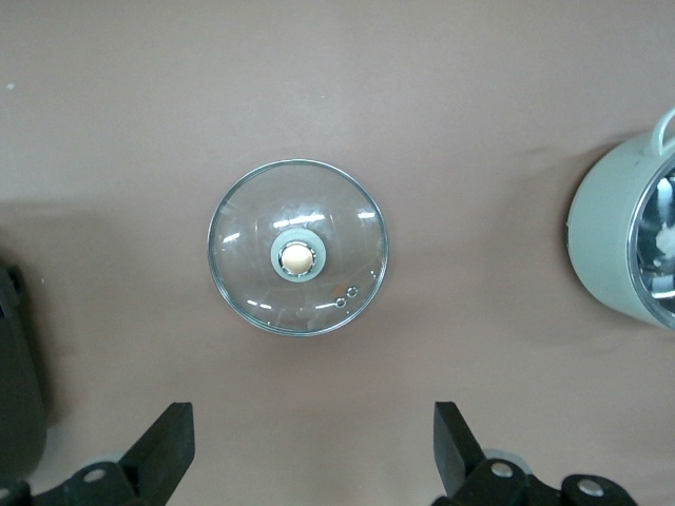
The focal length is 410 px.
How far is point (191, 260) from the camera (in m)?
0.544
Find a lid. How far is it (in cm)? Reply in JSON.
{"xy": [299, 248], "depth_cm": 50.0}
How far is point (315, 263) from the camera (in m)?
0.514
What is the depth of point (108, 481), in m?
0.101
